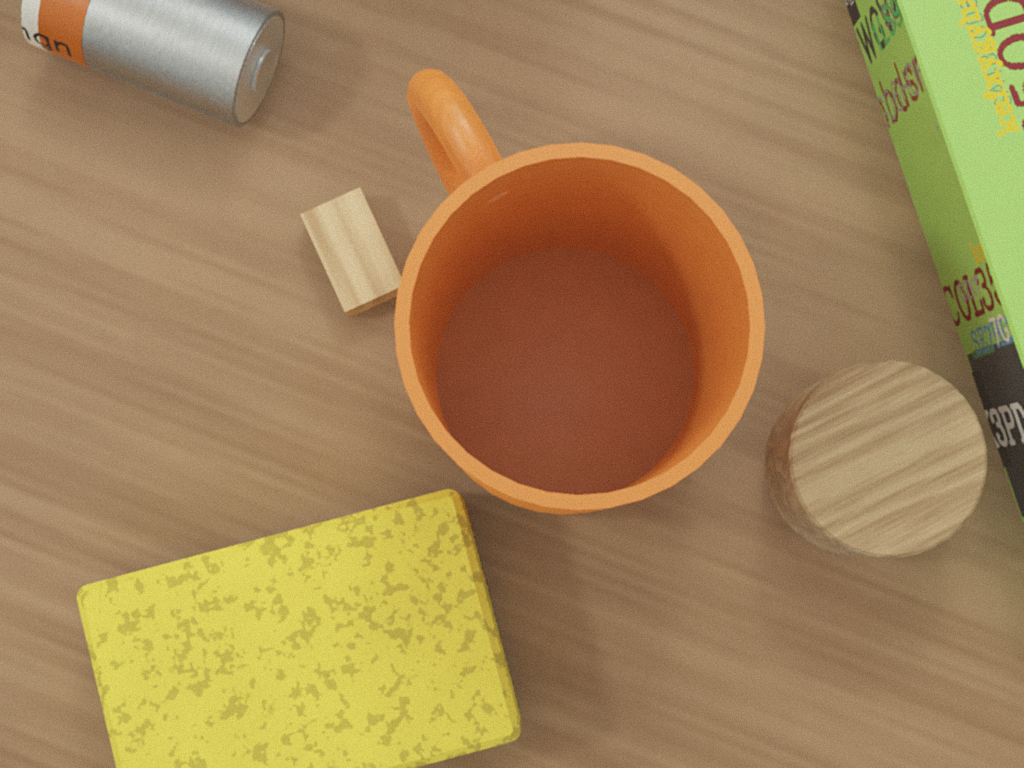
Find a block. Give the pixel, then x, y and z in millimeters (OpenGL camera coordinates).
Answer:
(353, 252), at (-42, 35, -402)

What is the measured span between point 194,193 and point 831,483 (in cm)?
18.9

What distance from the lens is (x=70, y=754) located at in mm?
401

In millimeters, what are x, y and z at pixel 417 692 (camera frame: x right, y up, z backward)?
(-23, -76, -369)

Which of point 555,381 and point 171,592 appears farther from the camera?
point 555,381

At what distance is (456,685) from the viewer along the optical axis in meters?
0.369

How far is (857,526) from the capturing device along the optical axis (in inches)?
14.47

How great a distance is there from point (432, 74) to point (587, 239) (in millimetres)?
77

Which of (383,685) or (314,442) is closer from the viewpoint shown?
(383,685)

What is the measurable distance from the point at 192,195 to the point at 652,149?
12.8 centimetres

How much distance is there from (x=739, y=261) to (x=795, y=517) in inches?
4.05

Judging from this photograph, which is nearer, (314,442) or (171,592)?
(171,592)

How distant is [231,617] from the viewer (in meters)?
0.371

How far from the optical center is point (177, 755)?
1.207ft

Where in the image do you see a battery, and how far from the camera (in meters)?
[169,47], 0.386 meters

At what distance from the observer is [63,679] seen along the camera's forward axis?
0.402 metres

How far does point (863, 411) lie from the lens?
1.214 feet

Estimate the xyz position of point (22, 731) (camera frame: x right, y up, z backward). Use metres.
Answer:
(-0.131, -0.093, -0.401)

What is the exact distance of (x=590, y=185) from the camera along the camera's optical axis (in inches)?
13.14
